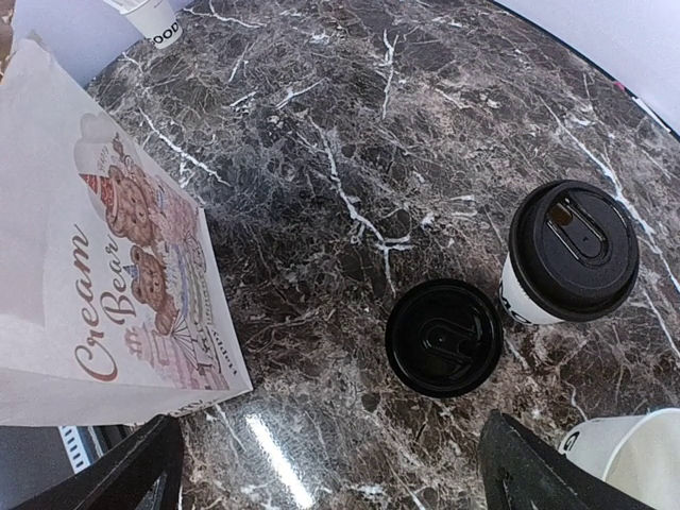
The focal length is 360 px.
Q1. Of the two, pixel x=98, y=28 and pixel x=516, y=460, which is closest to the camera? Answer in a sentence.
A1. The nearer to the camera, of pixel x=98, y=28 and pixel x=516, y=460, is pixel x=516, y=460.

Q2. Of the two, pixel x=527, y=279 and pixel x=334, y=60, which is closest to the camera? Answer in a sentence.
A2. The nearer to the camera, of pixel x=527, y=279 and pixel x=334, y=60, is pixel x=527, y=279.

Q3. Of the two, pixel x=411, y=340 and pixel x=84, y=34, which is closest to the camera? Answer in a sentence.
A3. The nearer to the camera, of pixel x=411, y=340 and pixel x=84, y=34, is pixel x=411, y=340.

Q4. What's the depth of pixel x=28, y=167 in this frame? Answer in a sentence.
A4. From the lens, pixel x=28, y=167 is about 14.6 centimetres away.

